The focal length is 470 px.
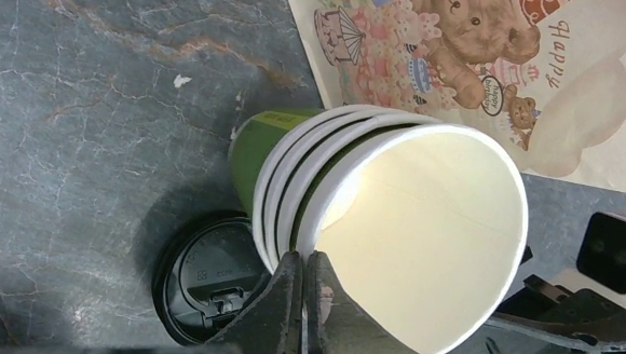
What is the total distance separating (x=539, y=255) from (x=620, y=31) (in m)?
0.443

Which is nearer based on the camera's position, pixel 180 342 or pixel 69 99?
pixel 69 99

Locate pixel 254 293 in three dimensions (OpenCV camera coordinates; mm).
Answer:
(-41, 81, 319)

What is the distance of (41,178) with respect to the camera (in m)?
0.253

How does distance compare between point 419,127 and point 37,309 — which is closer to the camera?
point 419,127

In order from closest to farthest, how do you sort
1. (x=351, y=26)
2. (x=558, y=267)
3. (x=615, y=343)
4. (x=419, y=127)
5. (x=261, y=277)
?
1. (x=419, y=127)
2. (x=615, y=343)
3. (x=351, y=26)
4. (x=261, y=277)
5. (x=558, y=267)

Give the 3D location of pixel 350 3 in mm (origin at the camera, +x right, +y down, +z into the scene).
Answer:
(21, -98, 270)

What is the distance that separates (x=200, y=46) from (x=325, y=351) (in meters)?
0.248

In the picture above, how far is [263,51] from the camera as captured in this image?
0.309 meters

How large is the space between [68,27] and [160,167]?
0.090 meters

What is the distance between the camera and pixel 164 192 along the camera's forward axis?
0.291 metres

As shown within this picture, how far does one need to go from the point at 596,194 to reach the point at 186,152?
53.3 cm

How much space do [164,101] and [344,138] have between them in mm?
162

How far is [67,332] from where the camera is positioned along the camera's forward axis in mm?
275

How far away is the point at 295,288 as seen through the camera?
0.110m

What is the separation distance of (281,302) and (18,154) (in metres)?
0.212

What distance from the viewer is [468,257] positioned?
0.601 feet

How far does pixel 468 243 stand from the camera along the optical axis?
7.25 inches

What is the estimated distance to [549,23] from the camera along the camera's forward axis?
18.0 cm

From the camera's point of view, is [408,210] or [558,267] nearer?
[408,210]

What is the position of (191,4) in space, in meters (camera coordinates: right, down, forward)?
(-0.071, -0.100, 0.278)

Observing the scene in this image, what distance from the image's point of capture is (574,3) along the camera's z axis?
170mm

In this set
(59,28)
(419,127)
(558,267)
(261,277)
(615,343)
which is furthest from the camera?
(558,267)
